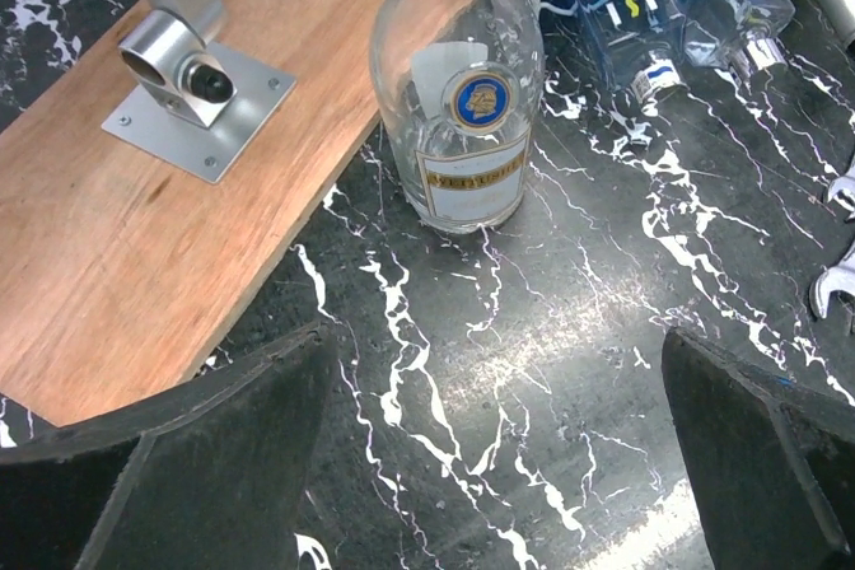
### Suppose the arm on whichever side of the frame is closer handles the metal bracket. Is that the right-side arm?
No

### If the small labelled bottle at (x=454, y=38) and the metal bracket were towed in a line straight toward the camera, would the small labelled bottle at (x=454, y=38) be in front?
Yes

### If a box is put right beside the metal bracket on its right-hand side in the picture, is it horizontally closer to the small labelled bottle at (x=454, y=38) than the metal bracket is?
Yes

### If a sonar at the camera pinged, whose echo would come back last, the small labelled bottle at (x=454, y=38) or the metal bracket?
The metal bracket

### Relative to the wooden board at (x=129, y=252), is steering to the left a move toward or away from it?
Toward

